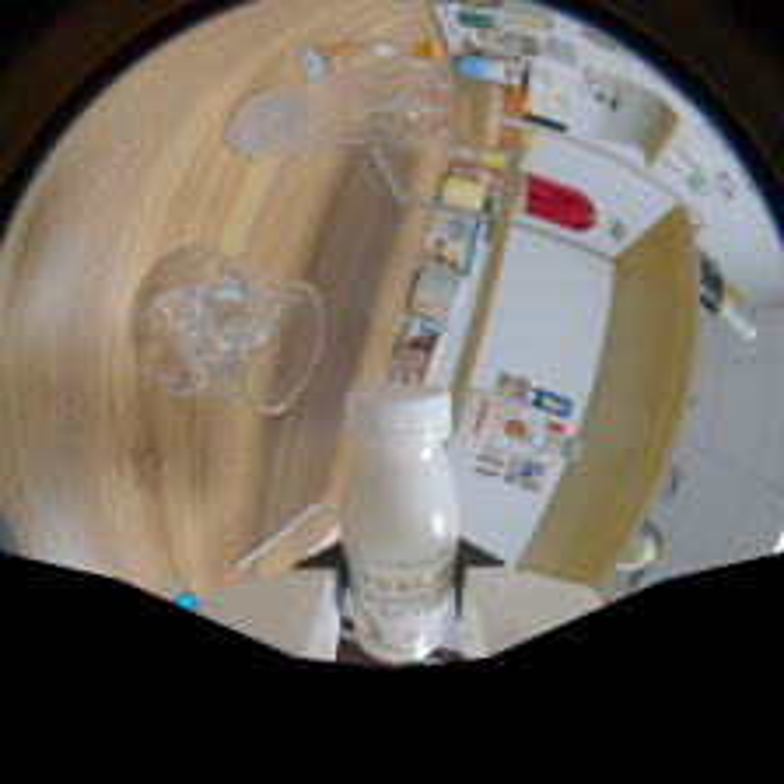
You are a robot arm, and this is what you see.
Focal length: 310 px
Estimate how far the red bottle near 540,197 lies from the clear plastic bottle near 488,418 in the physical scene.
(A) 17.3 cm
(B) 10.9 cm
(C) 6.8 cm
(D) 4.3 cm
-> A
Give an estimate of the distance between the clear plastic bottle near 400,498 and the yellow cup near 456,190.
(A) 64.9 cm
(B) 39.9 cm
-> A
